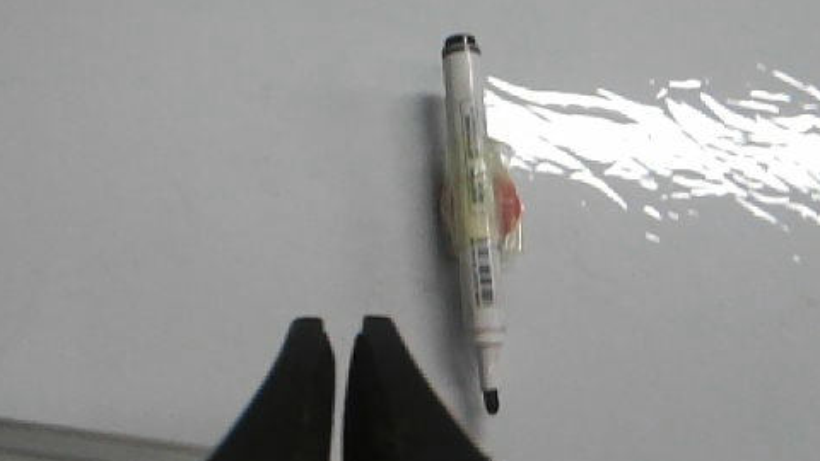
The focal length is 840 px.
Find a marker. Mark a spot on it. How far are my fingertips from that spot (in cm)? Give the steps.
Where the fingertips would meet: pixel (343, 377), depth ≈ 11.6 cm
Marker: pixel (475, 219), depth ≈ 30.2 cm
Forward = object depth − fingertip depth = 30.2 − 11.6 = 18.6 cm
Right of the fingertips ≈ 4.7 cm
Down from the fingertips ≈ -0.4 cm
Straight-line distance = √(forward² + right² + down²) = √(18.6² + 4.7² + (-0.4)²) = 19.2 cm
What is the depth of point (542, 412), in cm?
29.6
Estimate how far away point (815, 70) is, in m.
0.358
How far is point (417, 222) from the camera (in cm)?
32.5
